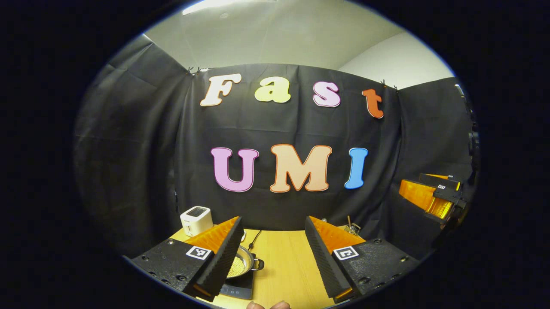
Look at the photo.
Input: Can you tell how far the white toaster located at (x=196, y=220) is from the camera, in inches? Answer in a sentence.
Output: Measured from the camera, the white toaster located at (x=196, y=220) is 23.4 in away.
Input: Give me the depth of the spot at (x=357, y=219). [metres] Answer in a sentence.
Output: The estimated depth of the spot at (x=357, y=219) from the camera is 0.793 m.
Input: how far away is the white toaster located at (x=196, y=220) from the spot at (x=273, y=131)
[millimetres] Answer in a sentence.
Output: Going straight from the spot at (x=273, y=131) to the white toaster located at (x=196, y=220) covers 737 mm.
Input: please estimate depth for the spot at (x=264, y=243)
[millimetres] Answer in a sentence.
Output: In this image, the depth of the spot at (x=264, y=243) is roughly 658 mm.
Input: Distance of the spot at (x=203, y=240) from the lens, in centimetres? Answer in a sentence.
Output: The spot at (x=203, y=240) sits 8.1 cm from the camera.
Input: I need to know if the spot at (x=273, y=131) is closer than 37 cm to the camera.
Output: No.
